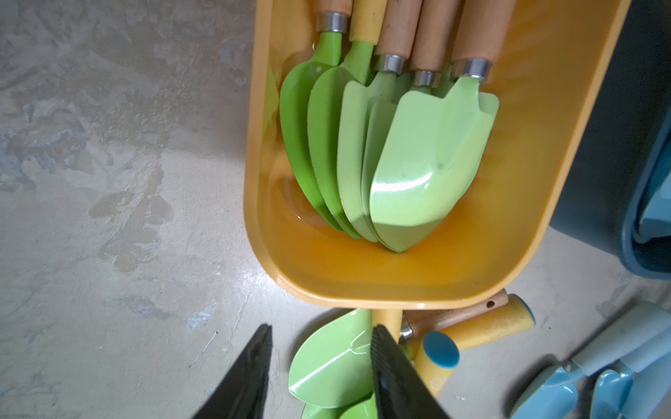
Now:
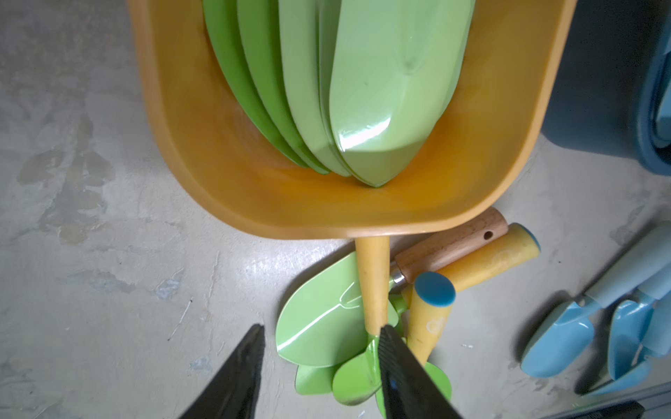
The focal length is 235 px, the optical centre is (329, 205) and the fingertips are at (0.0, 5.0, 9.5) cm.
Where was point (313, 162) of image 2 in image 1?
[348, 228]
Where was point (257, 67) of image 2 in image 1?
[314, 146]
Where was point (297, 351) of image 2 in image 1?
[308, 391]
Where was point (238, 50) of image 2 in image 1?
[300, 132]
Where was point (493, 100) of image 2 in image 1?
[505, 200]
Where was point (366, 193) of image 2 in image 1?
[388, 257]
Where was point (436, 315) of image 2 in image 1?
[440, 374]
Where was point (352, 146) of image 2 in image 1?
[383, 220]
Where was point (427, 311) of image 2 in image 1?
[433, 370]
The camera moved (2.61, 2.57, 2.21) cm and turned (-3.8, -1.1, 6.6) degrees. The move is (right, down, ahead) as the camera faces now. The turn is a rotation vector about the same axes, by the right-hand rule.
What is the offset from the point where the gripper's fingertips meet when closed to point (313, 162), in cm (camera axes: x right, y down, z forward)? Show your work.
Same point in image 1: (348, 228)
Lens distortion: small, but non-square pixels can throw off triangulation
Depth ≈ 13.4 cm
Right of the camera ≈ -0.9 cm
Down from the camera ≈ -2.3 cm
From the fingertips = (right, down, depth) - fingertips = (-0.9, -2.3, 13.4) - (0.0, 5.0, 9.5) = (-0.9, -7.3, 3.9) cm
Between the fingers? no
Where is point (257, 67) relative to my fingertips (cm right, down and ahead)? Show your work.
Same point in image 1: (314, 146)
Lens distortion: small
With the camera's turn undone = (314, 146) rotated by (3.8, 1.1, -6.6) degrees = (311, 131)
Disparity in y = 131 - 67 = 64 px
Pixels from centre = 131 - 205 = -74 px
Depth = (focal length · move down - pixels from centre · move ahead) / disparity = (235 · 2.57 - (-74) · 2.21) / 64 = (603.95 - (-163.54)) / 64 = 767.49 / 64 = 12.0 cm
Right of the camera ≈ -3.7 cm
Down from the camera ≈ -6.6 cm
From the fingertips = (right, down, depth) - fingertips = (-3.7, -6.6, 12.0) - (0.0, 5.0, 9.5) = (-3.7, -11.6, 2.5) cm
Between the fingers? no
